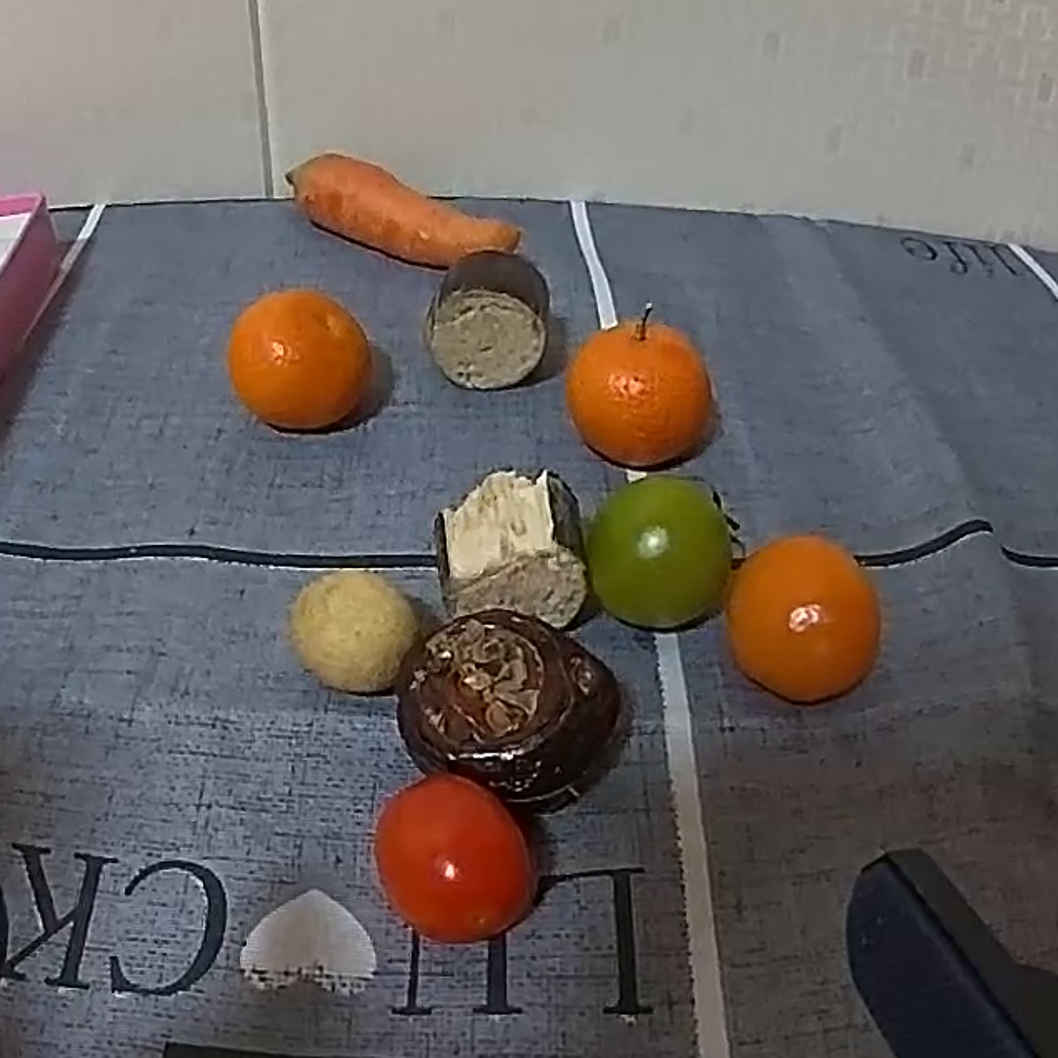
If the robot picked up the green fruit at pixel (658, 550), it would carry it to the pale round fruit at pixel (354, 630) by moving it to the left in the frame.
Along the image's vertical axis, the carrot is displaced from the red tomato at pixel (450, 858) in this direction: up.
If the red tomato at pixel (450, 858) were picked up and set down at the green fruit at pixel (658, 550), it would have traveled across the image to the right.
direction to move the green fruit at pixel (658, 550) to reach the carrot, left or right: left
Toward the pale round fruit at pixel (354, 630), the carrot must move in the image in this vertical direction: down.
